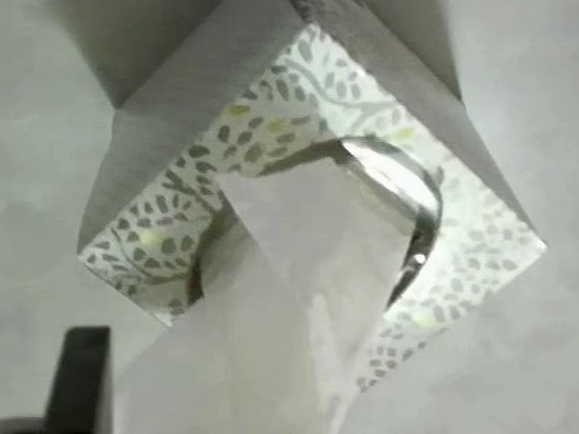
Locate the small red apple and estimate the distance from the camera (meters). Can't see any small red apple
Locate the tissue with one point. 274,355
